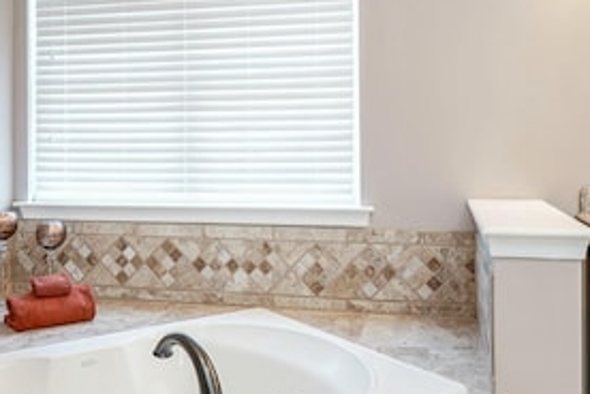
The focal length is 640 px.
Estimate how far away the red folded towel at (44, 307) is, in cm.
230.5
